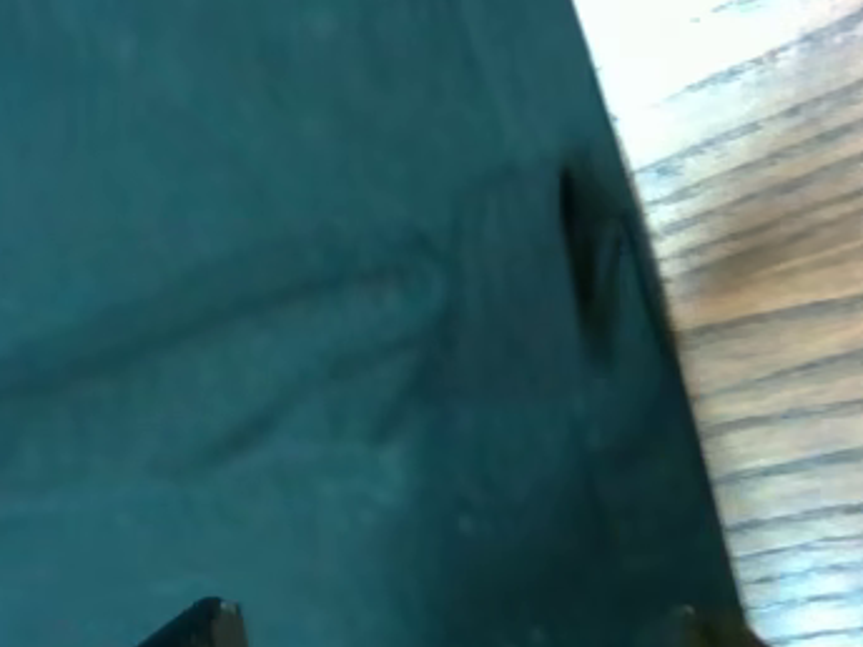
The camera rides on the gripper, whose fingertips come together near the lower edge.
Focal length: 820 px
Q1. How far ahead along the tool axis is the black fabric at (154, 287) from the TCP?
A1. 7.5 cm

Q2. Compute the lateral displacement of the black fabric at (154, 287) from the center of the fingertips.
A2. 5.8 cm to the left

